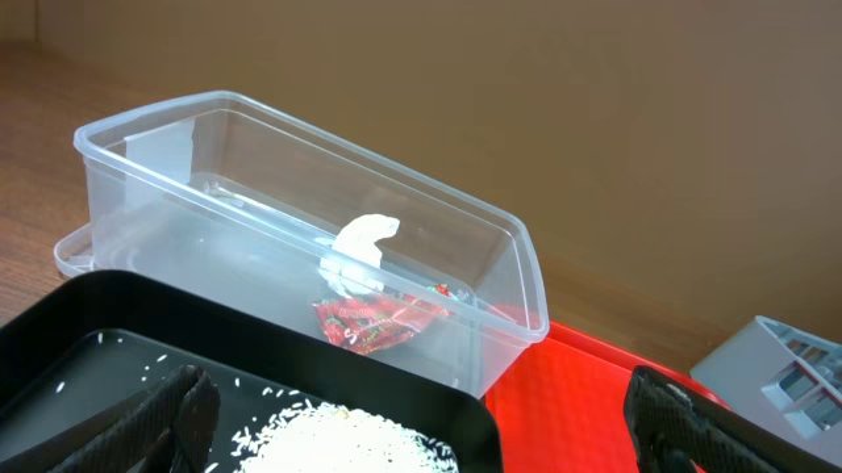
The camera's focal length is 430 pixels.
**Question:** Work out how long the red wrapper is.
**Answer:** around 73 mm

